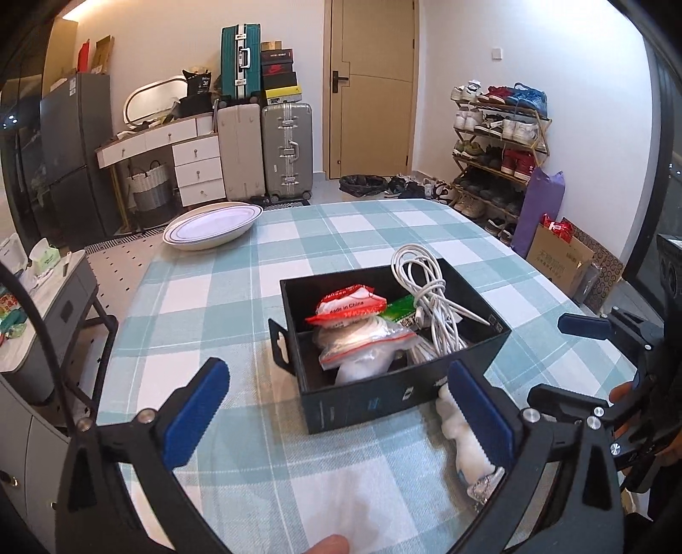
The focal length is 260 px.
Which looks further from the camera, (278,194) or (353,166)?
(353,166)

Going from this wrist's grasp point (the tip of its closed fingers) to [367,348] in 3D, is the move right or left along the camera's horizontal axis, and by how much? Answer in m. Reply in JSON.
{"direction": "right", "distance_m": 0.021}

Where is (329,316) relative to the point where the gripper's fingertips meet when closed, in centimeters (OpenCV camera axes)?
(-0.8, -0.9, 7.7)

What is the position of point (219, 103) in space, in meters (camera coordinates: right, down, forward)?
(-0.812, -1.216, 1.327)

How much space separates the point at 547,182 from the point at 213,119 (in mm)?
2062

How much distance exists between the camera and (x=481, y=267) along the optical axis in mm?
400

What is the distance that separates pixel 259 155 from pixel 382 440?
72.51 inches

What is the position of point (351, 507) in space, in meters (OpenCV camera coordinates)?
(0.009, 0.164, 0.139)

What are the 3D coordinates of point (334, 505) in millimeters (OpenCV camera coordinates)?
(-4, 162, 140)

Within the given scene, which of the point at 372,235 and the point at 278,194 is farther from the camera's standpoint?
the point at 278,194

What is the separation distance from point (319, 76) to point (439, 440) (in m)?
2.455

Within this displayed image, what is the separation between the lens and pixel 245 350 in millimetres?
258

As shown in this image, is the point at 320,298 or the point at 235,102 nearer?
the point at 320,298

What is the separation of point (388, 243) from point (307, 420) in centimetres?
34.8

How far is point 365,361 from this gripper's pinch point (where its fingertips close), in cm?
6.2

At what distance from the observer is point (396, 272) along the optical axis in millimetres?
252

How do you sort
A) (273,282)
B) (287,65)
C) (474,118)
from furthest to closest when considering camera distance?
(287,65), (474,118), (273,282)

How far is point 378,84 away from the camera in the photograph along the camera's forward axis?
1880mm

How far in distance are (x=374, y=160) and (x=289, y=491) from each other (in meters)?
2.637

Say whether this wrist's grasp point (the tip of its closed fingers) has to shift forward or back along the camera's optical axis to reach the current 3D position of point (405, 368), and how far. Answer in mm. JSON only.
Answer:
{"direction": "forward", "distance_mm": 30}

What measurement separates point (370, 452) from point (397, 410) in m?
0.045

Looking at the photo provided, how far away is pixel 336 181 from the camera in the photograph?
233.0 cm

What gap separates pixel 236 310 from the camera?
307 mm

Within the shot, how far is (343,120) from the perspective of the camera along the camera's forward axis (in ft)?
6.685

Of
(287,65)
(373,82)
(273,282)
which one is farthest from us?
(373,82)

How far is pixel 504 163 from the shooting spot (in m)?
1.206

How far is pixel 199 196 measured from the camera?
1632mm
